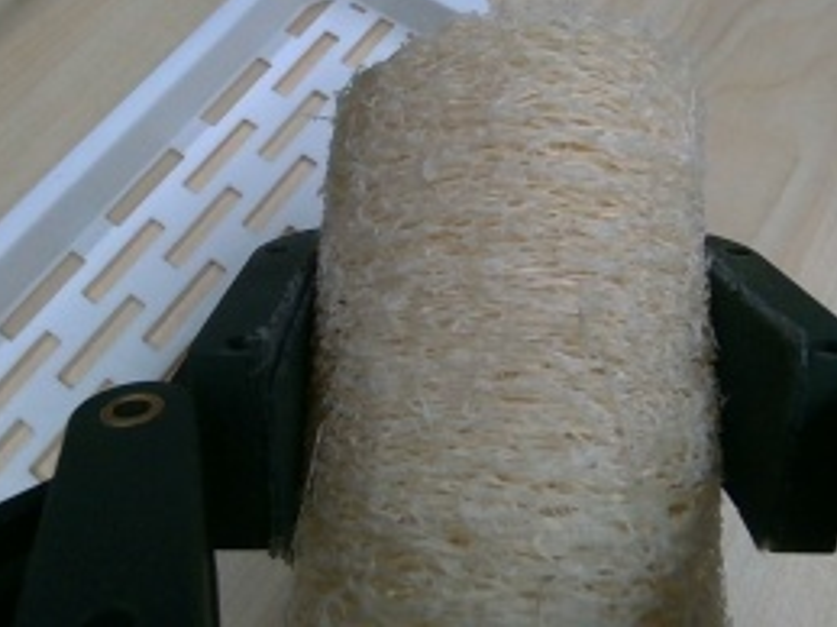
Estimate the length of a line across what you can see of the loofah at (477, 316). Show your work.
True size ≈ 3.8 cm
Opposite edges: (321, 316), (706, 316)
Size in pixels = 706 - 321 = 385 px
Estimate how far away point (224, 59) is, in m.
0.17
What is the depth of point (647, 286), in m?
0.06
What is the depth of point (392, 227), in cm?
6.5
